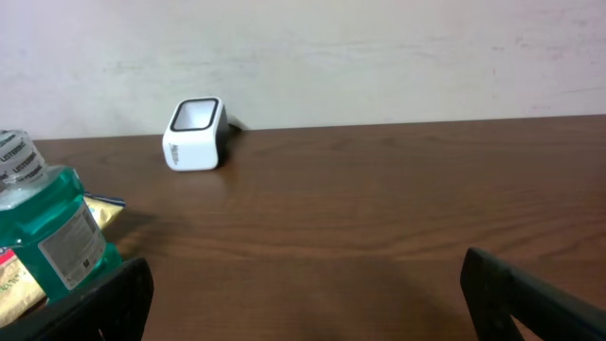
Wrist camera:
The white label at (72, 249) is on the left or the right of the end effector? My answer: left.
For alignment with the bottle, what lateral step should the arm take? 0.199m left to line up with the bottle.
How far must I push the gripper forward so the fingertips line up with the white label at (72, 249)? Still 0.135m.
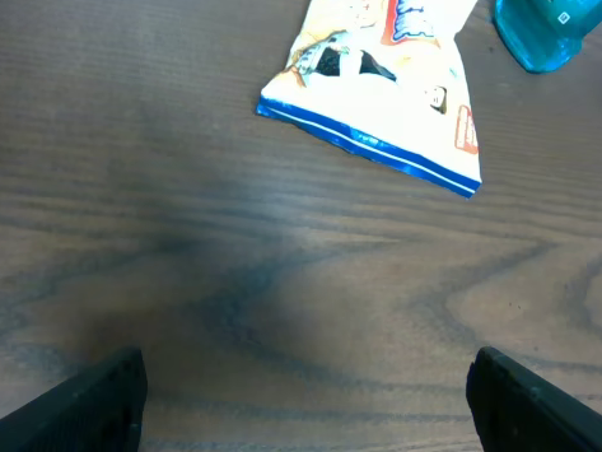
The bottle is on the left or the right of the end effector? My answer: right.
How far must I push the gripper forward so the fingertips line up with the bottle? Still 0.268m.
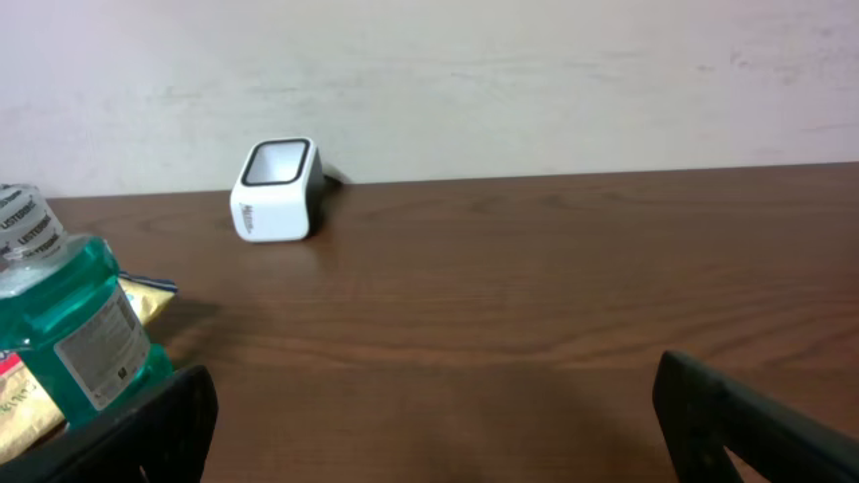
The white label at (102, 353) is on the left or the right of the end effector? My answer: left.
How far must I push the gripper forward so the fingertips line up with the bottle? Still 0.126m.
